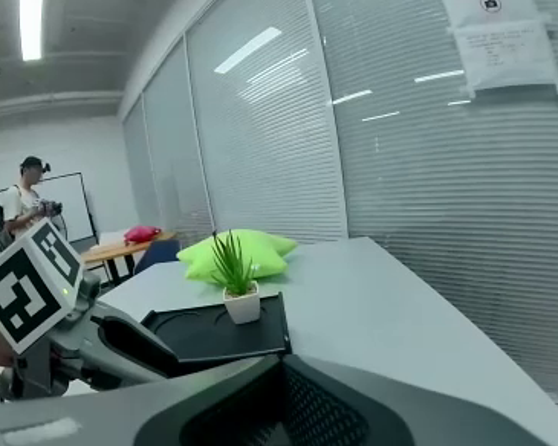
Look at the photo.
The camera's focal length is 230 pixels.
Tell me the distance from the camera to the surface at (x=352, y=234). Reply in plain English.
That's 972 mm.
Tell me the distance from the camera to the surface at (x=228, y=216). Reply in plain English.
That's 1566 mm.
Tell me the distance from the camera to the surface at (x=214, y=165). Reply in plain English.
That's 1553 mm.
